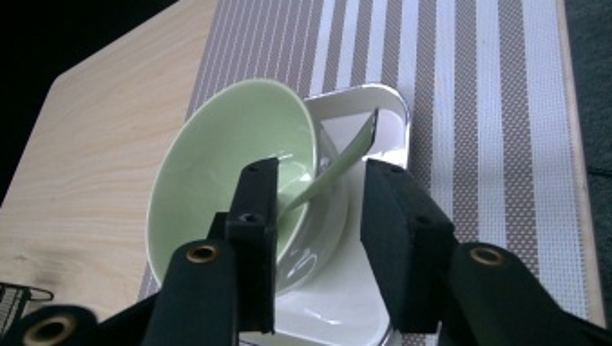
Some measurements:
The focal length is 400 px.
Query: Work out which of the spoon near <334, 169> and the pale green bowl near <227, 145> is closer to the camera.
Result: The spoon
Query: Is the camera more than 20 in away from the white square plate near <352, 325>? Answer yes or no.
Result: No
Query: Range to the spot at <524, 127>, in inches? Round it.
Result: 8 in
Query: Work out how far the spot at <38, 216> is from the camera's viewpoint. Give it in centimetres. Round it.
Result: 53 cm
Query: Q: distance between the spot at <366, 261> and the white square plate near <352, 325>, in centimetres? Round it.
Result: 3 cm
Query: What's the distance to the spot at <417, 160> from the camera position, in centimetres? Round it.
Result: 22 cm
